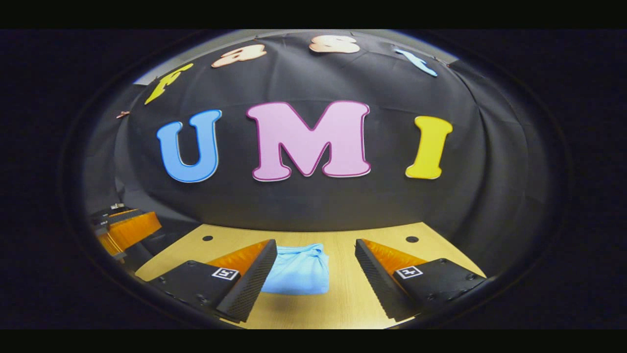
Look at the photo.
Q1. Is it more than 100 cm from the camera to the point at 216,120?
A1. No

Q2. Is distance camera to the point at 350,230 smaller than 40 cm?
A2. No

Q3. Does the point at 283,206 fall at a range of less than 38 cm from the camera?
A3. No

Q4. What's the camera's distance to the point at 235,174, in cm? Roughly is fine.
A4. Approximately 53 cm

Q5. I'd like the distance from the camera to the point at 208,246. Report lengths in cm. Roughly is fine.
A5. Approximately 51 cm

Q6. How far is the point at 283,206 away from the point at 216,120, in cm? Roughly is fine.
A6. Approximately 45 cm

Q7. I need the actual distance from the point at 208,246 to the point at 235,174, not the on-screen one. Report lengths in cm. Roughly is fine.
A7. Approximately 40 cm

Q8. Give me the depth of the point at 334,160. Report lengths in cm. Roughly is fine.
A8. Approximately 52 cm

